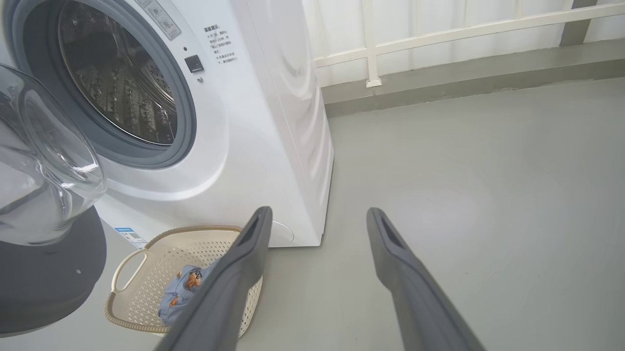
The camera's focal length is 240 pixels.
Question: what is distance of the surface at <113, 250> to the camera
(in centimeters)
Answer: In this image, the depth of the surface at <113, 250> is roughly 83.1 cm.

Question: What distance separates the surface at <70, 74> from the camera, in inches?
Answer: From the lens, the surface at <70, 74> is about 18.9 in away.

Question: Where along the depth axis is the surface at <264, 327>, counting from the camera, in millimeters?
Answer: The depth of the surface at <264, 327> is 511 mm.

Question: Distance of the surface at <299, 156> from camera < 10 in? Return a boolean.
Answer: False

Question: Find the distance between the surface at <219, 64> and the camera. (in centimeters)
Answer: In this image, the depth of the surface at <219, 64> is roughly 33.6 cm.

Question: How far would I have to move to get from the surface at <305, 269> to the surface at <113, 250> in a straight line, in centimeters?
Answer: The distance of the surface at <305, 269> from the surface at <113, 250> is about 72.6 cm.

